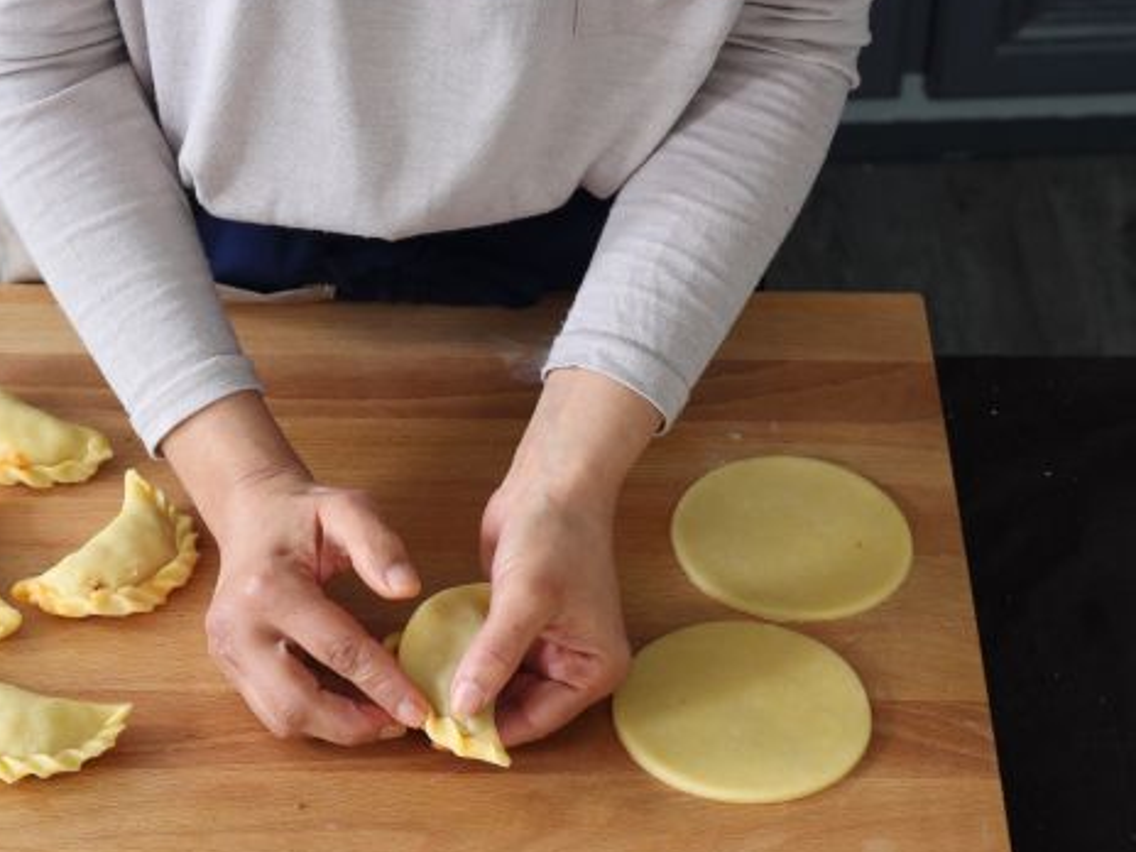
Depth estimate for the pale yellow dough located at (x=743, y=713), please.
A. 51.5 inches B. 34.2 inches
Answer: A
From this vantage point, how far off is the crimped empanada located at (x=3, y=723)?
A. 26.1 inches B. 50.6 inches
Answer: B
